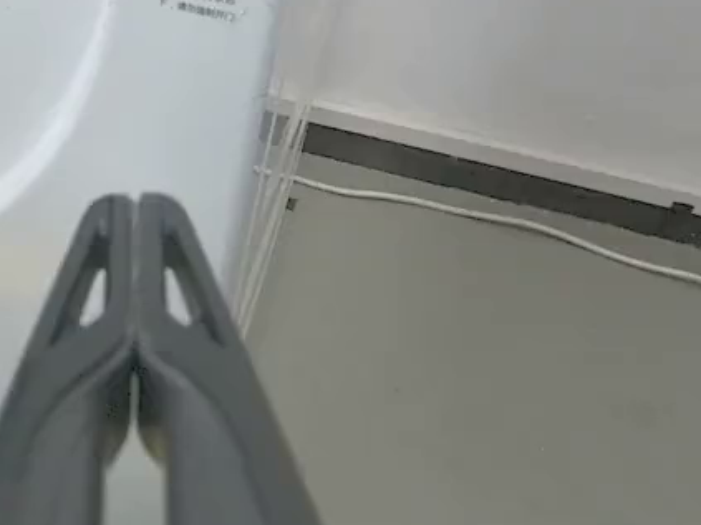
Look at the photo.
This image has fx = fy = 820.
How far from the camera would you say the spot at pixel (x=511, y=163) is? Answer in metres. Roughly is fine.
0.95 m

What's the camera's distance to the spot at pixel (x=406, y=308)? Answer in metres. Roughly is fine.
0.85 m

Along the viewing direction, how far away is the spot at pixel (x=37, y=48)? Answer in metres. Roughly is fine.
0.33 m

